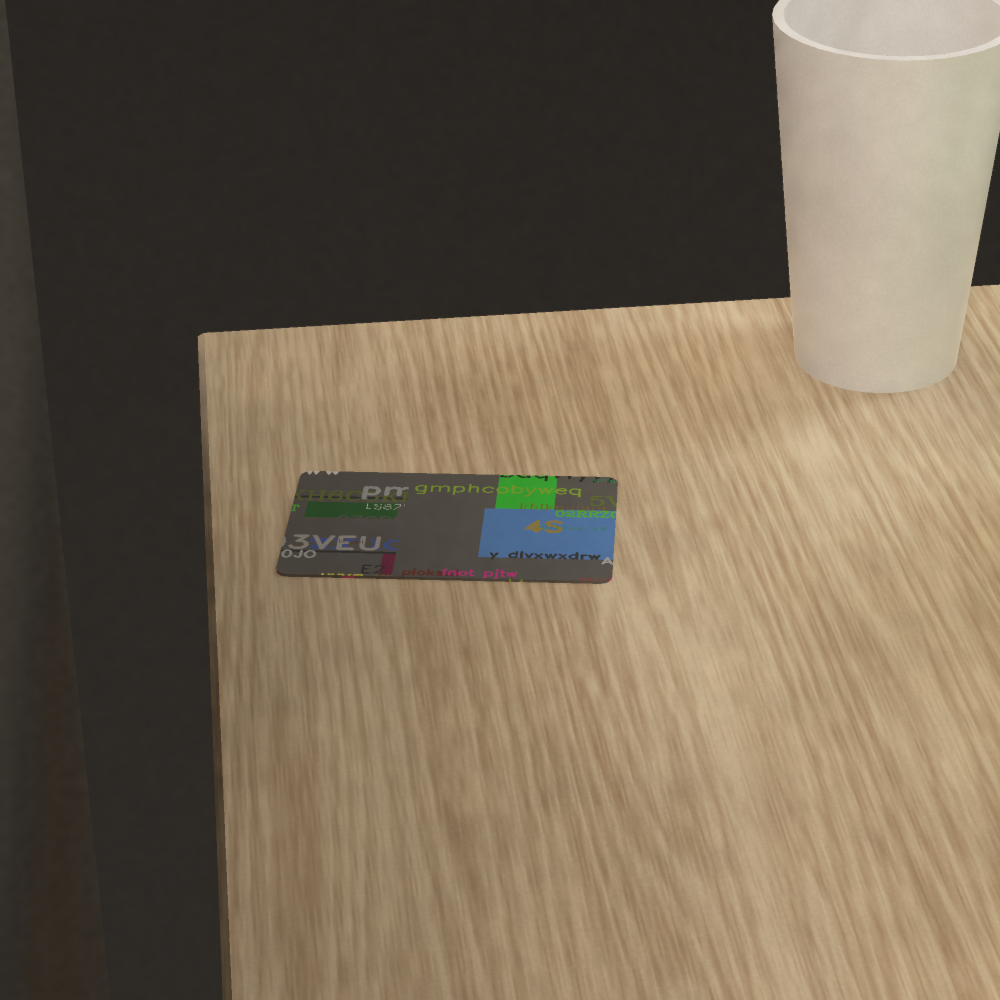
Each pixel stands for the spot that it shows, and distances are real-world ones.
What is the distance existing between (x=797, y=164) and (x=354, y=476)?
15.0 cm

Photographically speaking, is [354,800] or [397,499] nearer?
[354,800]

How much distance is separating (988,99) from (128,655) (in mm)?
1372

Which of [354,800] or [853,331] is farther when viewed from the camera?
[853,331]

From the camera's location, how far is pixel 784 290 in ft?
8.428

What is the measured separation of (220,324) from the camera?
252.3cm

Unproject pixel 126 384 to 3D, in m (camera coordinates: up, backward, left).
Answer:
(0.100, -2.423, 0.323)

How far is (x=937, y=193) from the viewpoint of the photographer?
76.2 centimetres

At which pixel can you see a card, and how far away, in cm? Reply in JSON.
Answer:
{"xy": [451, 527], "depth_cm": 73.3}

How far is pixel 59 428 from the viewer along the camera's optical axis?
235.5cm

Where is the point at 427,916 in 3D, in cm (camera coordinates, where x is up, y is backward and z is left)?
(-8.8, -59.3, 1.5)

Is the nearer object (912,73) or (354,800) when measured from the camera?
(354,800)

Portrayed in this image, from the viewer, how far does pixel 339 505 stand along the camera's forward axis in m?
0.744

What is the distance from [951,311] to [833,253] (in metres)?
0.040

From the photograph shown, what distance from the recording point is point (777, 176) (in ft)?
9.179

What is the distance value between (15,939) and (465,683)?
4.77 inches

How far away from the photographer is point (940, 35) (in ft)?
2.606

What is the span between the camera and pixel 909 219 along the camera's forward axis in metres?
0.765
